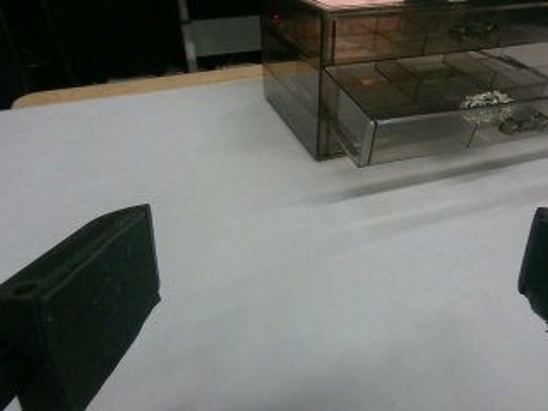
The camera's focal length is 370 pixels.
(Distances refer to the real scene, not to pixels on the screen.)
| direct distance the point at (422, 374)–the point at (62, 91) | 48.0cm |
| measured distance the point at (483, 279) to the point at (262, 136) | 20.3cm |
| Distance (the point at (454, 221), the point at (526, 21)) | 17.5cm |
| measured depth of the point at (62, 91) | 45.4cm |
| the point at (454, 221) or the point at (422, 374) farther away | the point at (454, 221) |
